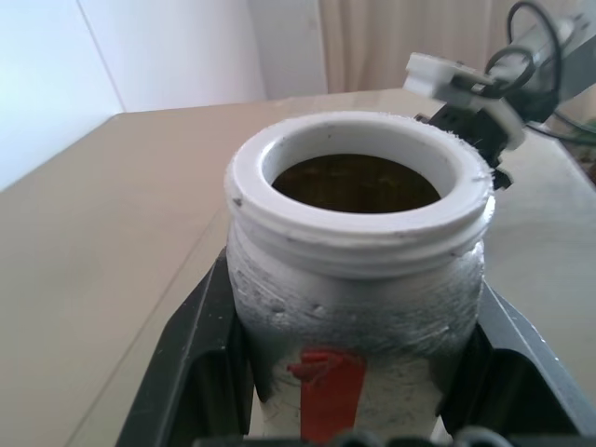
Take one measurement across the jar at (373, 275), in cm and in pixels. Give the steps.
Real size ≈ 4.2 cm
Opposite edges: (230, 279), (483, 272)
Size in pixels = √((483 - 230)² + (279 - 272)²) = 253 px
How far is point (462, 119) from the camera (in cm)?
27.8
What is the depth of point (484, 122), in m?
0.274
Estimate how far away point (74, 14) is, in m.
0.678
